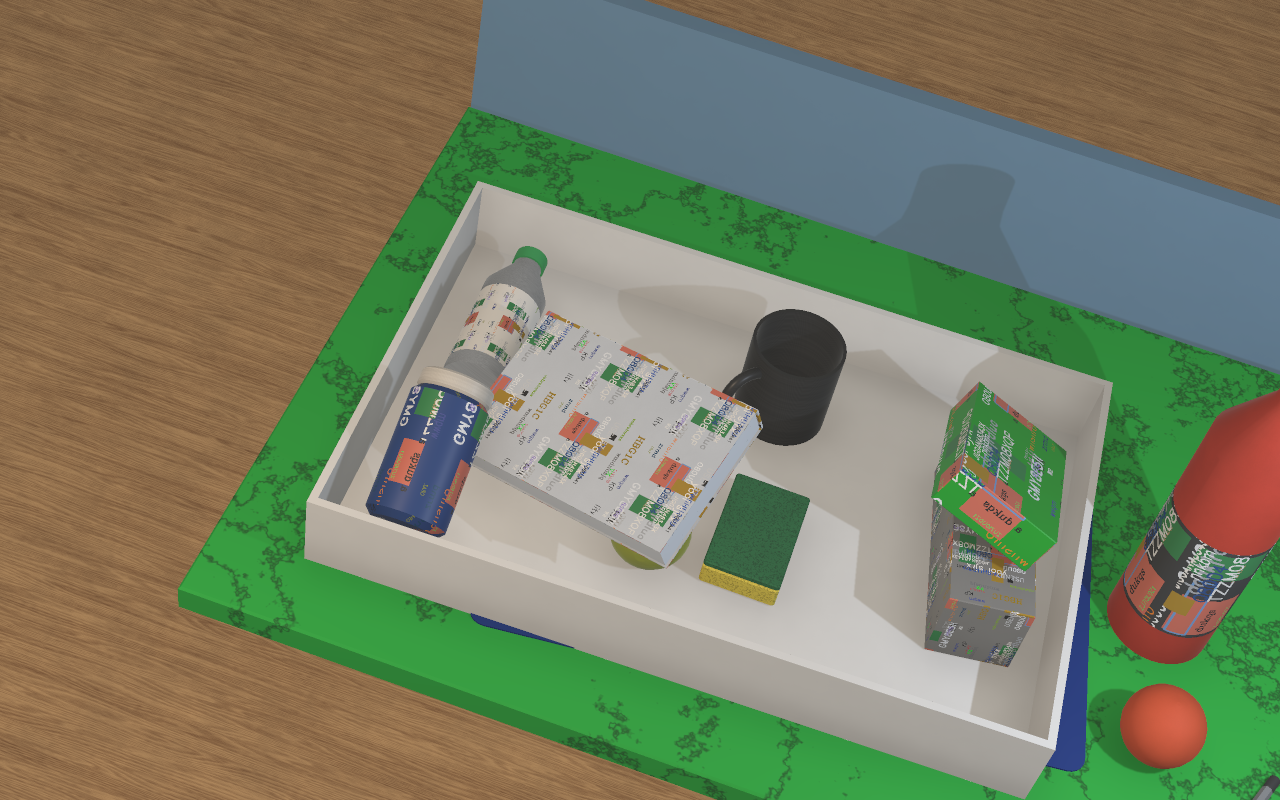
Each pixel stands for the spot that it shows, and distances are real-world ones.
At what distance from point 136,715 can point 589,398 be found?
95.8 centimetres

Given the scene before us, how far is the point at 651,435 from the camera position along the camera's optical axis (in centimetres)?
151.5

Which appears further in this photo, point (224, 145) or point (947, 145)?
point (224, 145)

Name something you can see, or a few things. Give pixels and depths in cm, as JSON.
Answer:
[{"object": "jar", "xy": [431, 451], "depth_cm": 147.9}, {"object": "mug", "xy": [783, 393], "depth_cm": 162.1}]

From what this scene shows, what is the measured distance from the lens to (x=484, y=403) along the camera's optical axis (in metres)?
1.511

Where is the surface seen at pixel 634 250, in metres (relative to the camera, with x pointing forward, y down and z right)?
(1.724, -0.136, -0.005)

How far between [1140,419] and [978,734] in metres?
0.460

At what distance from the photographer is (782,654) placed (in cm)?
143.7

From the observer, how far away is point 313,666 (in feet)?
7.587

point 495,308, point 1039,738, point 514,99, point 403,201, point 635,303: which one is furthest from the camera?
point 403,201

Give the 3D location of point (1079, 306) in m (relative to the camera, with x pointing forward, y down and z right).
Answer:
(1.908, -0.094, 0.444)

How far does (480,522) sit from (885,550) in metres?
0.346

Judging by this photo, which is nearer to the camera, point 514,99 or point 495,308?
point 495,308

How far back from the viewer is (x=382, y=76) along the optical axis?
304.7 cm

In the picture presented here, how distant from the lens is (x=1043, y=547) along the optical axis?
1.491 meters

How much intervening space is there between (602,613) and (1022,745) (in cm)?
33.3

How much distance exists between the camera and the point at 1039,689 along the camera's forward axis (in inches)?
59.97

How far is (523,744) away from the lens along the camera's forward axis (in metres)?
2.287
